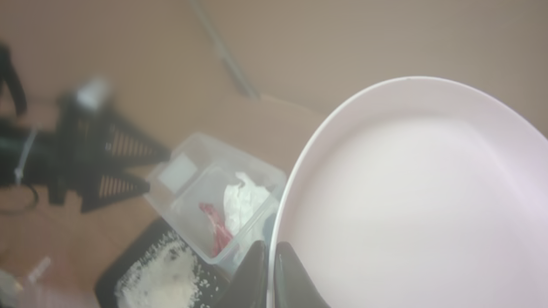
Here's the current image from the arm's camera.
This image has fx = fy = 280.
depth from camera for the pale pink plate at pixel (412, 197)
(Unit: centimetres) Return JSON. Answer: {"result_cm": 14}
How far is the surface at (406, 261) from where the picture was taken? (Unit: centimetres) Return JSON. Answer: {"result_cm": 12}
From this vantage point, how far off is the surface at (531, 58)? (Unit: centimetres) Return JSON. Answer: {"result_cm": 34}
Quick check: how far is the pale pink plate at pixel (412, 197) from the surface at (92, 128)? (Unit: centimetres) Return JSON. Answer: {"result_cm": 26}
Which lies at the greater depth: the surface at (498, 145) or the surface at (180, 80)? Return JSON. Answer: {"result": "surface at (180, 80)"}
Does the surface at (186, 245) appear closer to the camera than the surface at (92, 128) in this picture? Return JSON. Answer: {"result": false}
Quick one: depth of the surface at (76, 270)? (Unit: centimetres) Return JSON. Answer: {"result_cm": 68}
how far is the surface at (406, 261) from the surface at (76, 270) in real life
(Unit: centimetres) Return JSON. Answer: {"result_cm": 82}
